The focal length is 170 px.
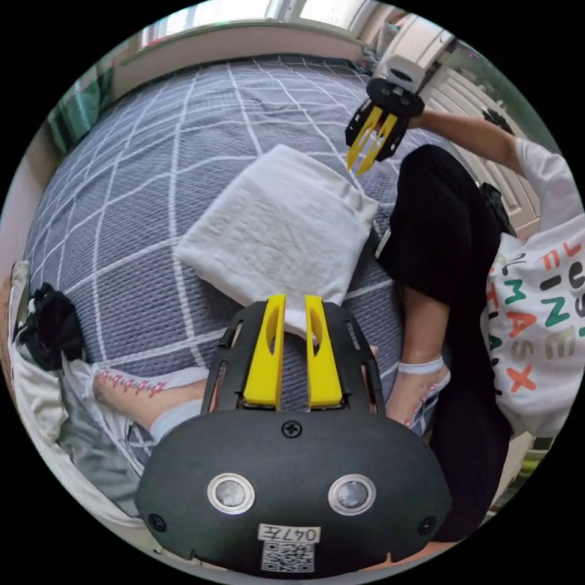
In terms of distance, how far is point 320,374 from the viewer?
0.07 m

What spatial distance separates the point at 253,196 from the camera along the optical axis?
22.2 centimetres

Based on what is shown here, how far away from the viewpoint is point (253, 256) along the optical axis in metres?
0.23

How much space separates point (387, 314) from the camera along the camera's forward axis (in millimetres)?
307

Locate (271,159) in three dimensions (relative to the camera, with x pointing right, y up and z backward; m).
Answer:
(-0.040, 0.235, -0.236)

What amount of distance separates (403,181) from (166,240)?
43.6 cm

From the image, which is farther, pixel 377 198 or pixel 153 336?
pixel 377 198

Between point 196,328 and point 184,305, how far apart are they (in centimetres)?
4.1

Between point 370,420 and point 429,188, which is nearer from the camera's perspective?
point 370,420

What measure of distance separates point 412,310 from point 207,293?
0.37 m

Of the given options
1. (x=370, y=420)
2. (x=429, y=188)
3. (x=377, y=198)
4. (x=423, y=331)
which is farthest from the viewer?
(x=377, y=198)

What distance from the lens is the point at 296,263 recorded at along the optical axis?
0.24 m

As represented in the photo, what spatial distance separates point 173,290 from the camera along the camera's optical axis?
0.772 feet

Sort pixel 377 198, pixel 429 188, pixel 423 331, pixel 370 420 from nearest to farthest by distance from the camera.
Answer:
pixel 370 420 < pixel 429 188 < pixel 423 331 < pixel 377 198

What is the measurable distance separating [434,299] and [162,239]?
0.50 meters

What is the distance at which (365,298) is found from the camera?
11.81 inches

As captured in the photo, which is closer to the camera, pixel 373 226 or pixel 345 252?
pixel 345 252

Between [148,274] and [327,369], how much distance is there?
0.31 m

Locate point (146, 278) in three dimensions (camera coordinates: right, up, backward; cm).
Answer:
(-25.2, 3.2, -22.4)

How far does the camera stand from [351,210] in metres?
0.28

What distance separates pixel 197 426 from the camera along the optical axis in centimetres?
4.4

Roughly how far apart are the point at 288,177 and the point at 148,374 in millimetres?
404

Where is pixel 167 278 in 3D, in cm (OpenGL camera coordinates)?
(-20.9, 3.2, -23.4)
